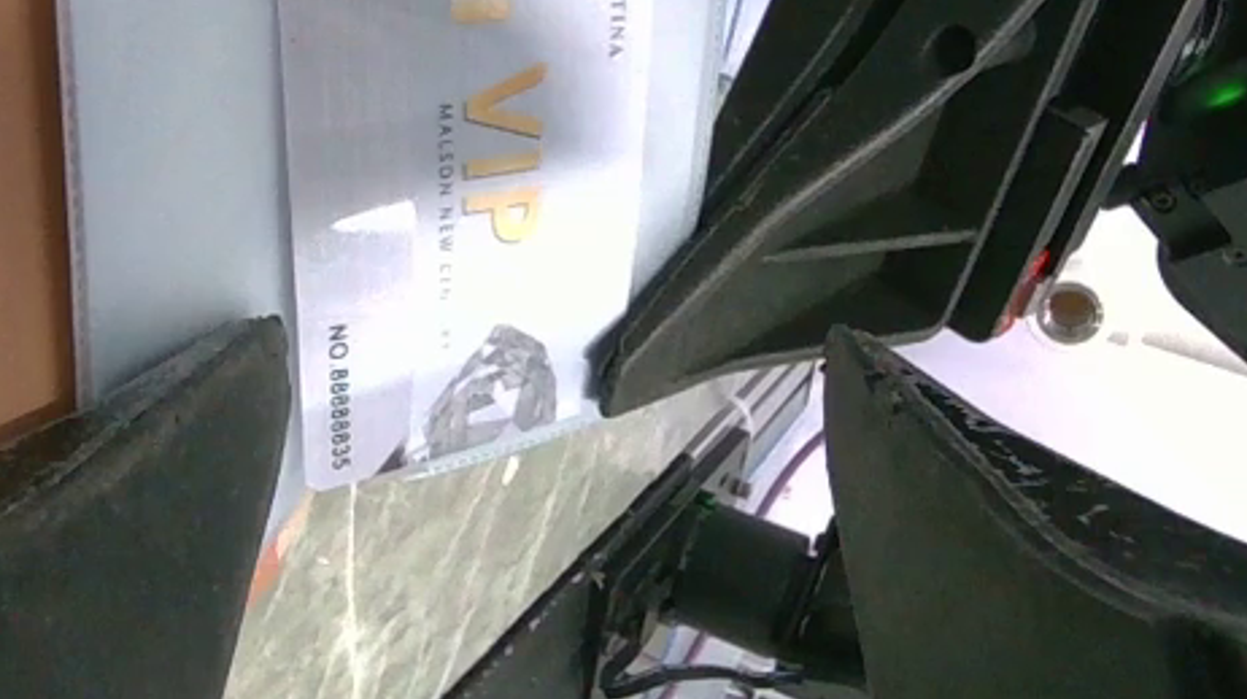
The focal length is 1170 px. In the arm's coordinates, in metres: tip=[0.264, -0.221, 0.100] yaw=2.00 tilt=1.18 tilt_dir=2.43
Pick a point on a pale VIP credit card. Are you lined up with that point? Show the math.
Pale VIP credit card: pixel (462, 6)
Going straight down, the gripper lands at: (359, 293)
Offset right in the picture ≈ 0.014 m
Offset up in the picture ≈ 0.039 m
Picture right, in the arm's axes = (cos(yaw), sin(yaw)) = (cos(2.00), sin(2.00)) = (-0.416, 0.909)
Picture up, in the arm's axes = (-sin(yaw), cos(yaw)) = (-0.909, -0.416)
Move = offset right · picture right + offset up · picture up = 0.014 · (-0.416, 0.909) + 0.039 · (-0.909, -0.416) = (-0.041, -0.003) m
Target = tip + move = (0.264, -0.221) + (-0.041, -0.003) = (0.223, -0.224) m
Distance to move = √((-0.041)² + (-0.003)²) = 0.041 m
Lined up (within 0.02 m)? 0.041 ≥ 0.02, so no
